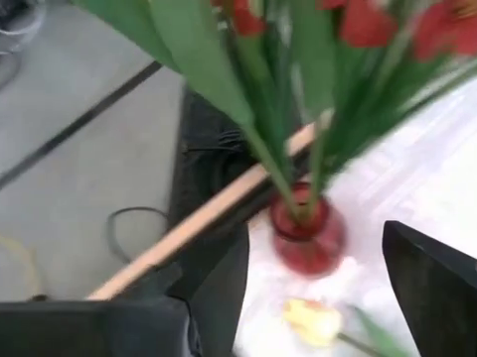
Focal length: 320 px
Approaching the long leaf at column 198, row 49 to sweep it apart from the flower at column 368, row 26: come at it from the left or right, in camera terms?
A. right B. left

A.

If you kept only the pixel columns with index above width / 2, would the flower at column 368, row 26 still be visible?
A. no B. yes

B.

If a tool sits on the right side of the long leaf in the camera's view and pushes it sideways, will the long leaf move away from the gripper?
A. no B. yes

B.

